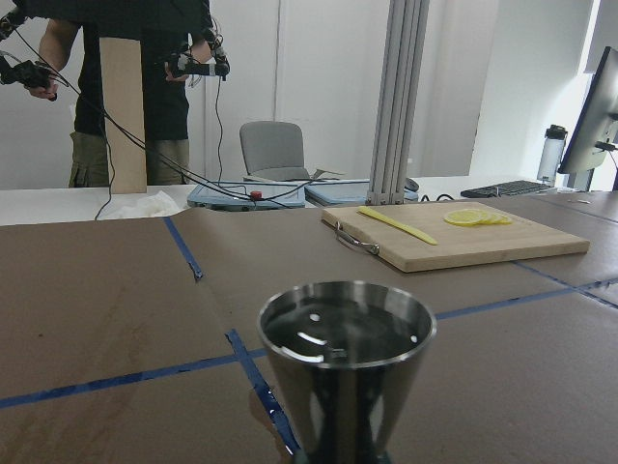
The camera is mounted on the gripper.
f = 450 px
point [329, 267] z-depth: 54.3 cm
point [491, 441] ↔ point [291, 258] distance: 32.8 cm
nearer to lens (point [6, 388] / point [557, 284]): point [6, 388]
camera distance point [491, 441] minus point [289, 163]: -218.7 cm
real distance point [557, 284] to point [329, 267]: 27.3 cm
